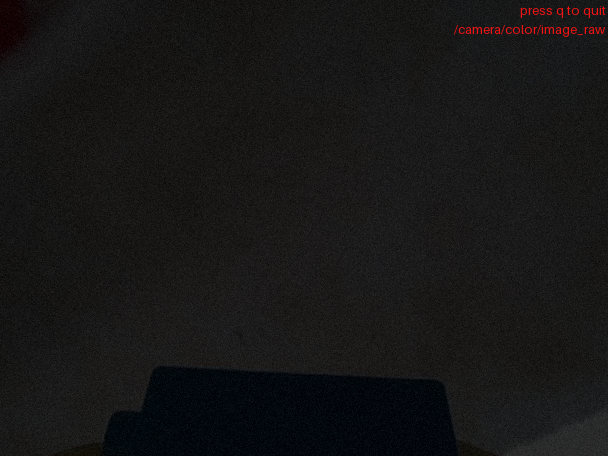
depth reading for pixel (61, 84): 28.1 cm
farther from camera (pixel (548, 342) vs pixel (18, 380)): pixel (18, 380)
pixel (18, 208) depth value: 30.0 cm
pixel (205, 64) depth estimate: 25.8 cm
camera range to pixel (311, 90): 24.6 cm
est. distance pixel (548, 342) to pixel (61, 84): 22.7 cm
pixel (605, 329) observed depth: 22.9 cm
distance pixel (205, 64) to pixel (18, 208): 12.0 cm
